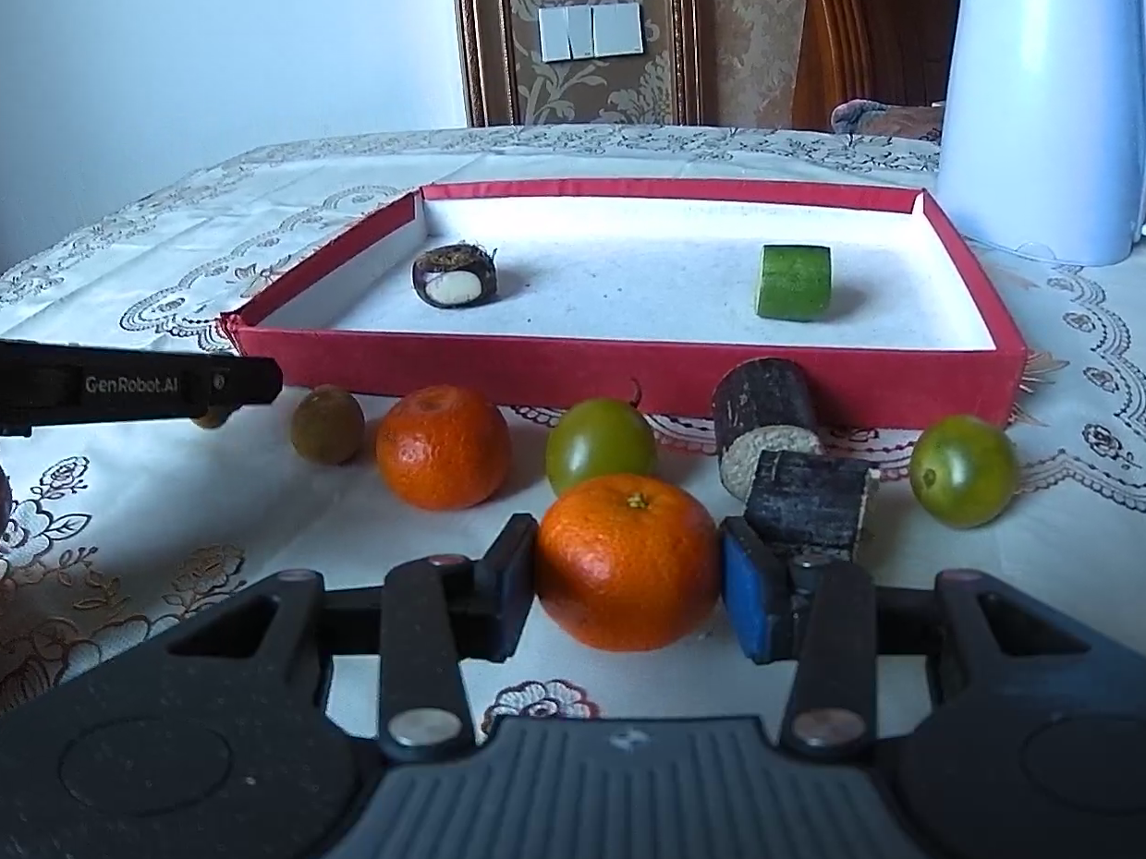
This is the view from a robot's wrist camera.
**How wide should I open the fingers to get around the green chunk?**
3.1cm

**Can you tell me whether the white electric kettle or the green chunk is closer to the camera?**
the green chunk

**Any idea how far the white electric kettle at pixel 1051,150 is from the green chunk at pixel 794,287?**
22.0cm

